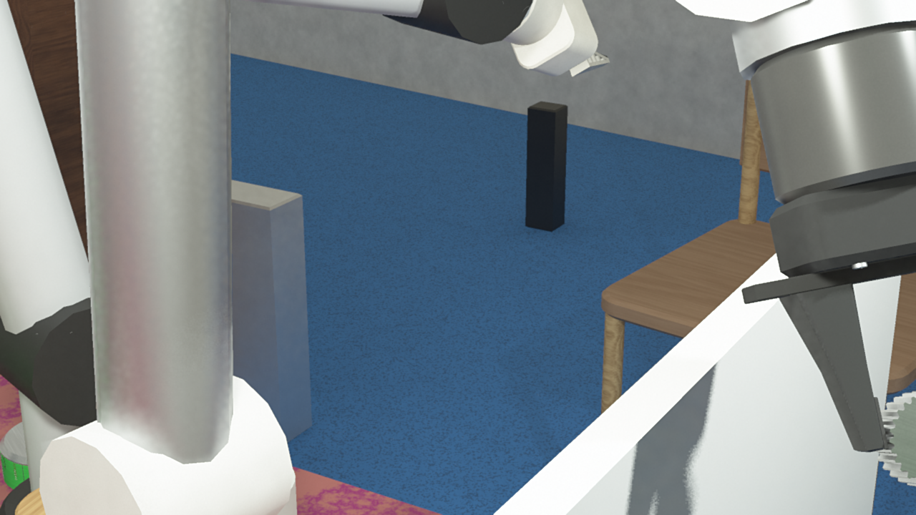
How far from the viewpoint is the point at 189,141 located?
691mm

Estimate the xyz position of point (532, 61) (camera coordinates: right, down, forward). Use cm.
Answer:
(6.0, -15.8, 113.6)

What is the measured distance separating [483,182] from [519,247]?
0.506 meters

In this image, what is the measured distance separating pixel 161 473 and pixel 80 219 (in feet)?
5.313

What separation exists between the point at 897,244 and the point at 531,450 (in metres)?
2.032

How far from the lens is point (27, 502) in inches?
35.33

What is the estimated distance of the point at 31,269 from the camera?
927mm

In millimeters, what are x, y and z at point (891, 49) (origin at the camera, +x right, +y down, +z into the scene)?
(145, -70, 473)

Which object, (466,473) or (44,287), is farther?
(466,473)

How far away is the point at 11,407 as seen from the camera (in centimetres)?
124.5

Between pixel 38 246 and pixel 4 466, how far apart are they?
26.3 centimetres

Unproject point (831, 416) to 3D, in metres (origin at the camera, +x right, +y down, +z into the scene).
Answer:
(0.201, 0.086, 0.760)

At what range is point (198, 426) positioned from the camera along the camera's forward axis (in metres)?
0.758

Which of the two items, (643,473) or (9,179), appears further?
(9,179)

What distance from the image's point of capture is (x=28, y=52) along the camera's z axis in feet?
7.039

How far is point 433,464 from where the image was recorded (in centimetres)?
243.5

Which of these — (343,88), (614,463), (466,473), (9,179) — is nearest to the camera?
(614,463)

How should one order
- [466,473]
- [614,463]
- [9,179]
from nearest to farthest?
[614,463], [9,179], [466,473]

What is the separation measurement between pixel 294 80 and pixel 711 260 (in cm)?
307.3

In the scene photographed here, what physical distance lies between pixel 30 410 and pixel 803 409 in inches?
21.51

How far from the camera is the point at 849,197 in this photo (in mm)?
478

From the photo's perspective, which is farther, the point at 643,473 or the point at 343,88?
the point at 343,88

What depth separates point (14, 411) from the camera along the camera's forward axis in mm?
1238
